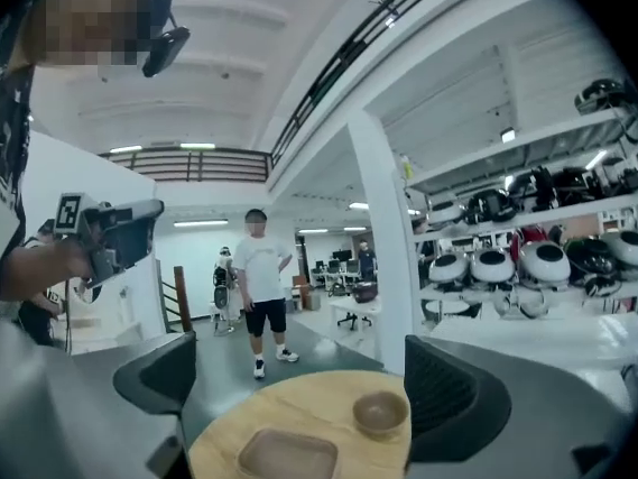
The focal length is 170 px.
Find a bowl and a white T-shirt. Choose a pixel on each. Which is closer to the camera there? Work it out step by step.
Bowl: at (369, 406), depth ≈ 29.0 cm
White T-shirt: at (259, 257), depth ≈ 168.2 cm
Compare the depths: 29.0 < 168.2
Closer to the camera: bowl
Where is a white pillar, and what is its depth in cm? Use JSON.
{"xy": [381, 181], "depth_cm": 123.7}
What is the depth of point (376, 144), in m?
1.208
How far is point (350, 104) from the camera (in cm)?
128.5
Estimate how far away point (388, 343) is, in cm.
130.7
